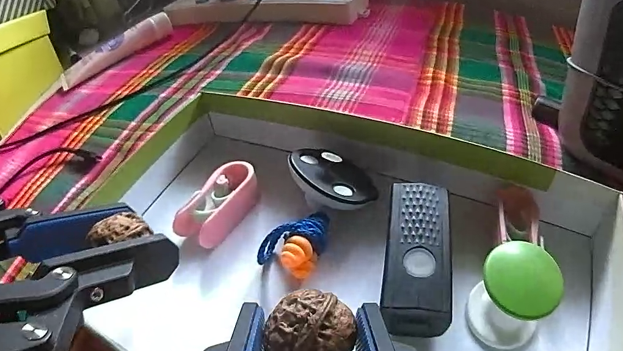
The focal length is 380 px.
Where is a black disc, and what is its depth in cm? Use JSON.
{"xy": [331, 178], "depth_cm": 17.4}
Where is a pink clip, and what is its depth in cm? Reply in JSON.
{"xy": [217, 204], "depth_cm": 18.3}
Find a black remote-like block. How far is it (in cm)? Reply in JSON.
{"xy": [417, 259], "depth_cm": 13.9}
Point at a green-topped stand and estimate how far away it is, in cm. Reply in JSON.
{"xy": [523, 280], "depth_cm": 11.7}
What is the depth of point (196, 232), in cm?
18.2
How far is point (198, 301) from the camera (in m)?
0.163
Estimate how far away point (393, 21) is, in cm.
34.5
